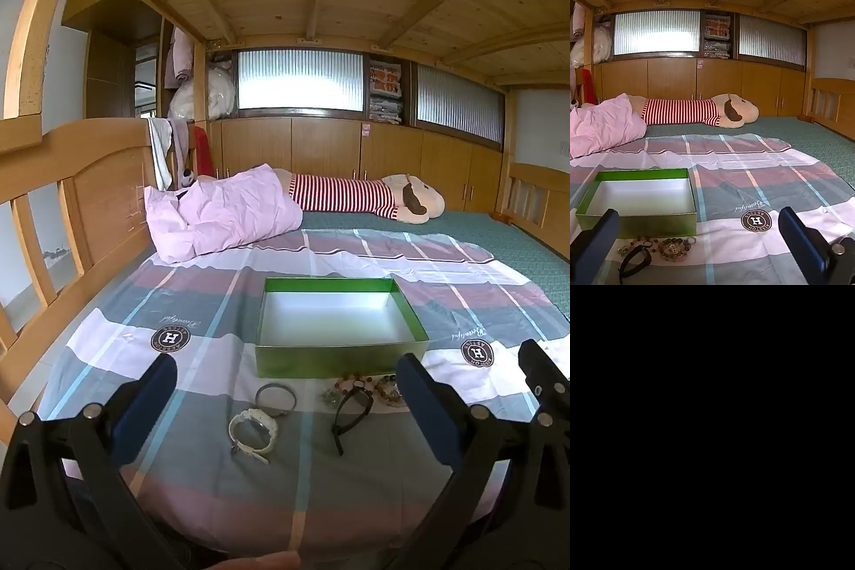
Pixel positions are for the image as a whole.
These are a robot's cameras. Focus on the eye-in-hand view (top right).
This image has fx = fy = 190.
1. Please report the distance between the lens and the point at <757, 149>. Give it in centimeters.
~89.7 cm
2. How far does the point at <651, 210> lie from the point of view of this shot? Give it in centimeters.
~45.8 cm
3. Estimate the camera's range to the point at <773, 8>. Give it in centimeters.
~123.1 cm
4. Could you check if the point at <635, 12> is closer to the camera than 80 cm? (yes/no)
no
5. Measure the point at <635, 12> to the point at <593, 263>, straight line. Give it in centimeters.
~168.9 cm
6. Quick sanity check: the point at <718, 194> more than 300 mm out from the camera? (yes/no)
yes
